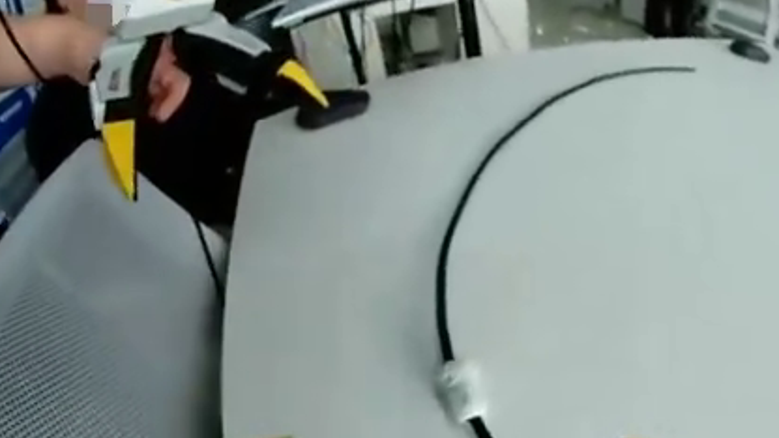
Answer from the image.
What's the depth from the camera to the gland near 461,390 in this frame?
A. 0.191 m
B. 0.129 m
A. 0.191 m
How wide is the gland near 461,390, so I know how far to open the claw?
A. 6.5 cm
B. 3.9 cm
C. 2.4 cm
C. 2.4 cm
